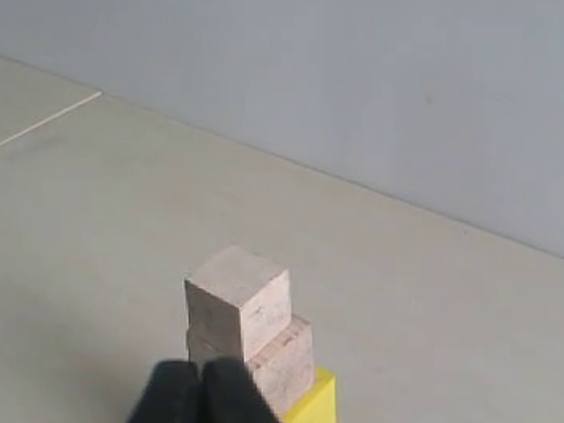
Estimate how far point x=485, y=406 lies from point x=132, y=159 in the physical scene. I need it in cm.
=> approximately 50 centimeters
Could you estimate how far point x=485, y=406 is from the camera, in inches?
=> approximately 24 inches
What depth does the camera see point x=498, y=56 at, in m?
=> approximately 0.67 meters
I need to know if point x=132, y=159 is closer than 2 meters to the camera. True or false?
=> true
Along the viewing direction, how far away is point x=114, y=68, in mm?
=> approximately 1011 millimeters
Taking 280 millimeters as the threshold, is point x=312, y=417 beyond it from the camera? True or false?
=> true
